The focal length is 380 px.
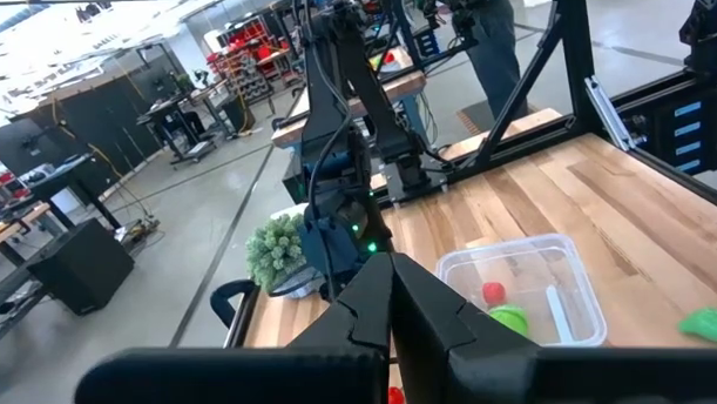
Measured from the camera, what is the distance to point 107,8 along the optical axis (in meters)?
4.280

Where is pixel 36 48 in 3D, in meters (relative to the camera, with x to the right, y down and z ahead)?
(-3.327, -1.585, 3.929)

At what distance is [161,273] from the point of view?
2.761 m

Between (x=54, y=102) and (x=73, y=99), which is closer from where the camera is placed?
(x=54, y=102)

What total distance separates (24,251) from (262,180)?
1999mm

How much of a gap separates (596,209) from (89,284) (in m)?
3.117

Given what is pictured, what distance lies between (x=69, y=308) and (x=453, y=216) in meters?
3.102

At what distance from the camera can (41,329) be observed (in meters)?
2.772

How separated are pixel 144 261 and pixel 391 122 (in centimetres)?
304.5

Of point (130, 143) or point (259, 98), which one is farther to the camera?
point (259, 98)

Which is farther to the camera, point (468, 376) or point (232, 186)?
point (232, 186)

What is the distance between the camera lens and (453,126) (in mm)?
2749

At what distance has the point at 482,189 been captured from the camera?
0.724 meters

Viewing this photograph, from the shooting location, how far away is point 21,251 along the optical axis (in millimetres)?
3092

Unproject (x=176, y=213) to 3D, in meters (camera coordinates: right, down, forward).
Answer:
(-1.790, 0.110, 3.734)

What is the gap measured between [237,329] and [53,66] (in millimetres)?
4850

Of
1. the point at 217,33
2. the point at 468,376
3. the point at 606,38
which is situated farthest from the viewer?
the point at 217,33

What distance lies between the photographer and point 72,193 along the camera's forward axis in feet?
11.589

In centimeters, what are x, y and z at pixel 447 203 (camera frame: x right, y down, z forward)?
(17.1, 0.4, 72.9)

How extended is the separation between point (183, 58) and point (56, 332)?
140.97 inches

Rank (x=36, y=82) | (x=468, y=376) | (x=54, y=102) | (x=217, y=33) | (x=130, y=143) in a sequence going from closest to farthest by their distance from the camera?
(x=468, y=376), (x=54, y=102), (x=36, y=82), (x=130, y=143), (x=217, y=33)

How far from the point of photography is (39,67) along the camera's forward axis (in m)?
3.933

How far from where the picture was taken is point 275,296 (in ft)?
2.305
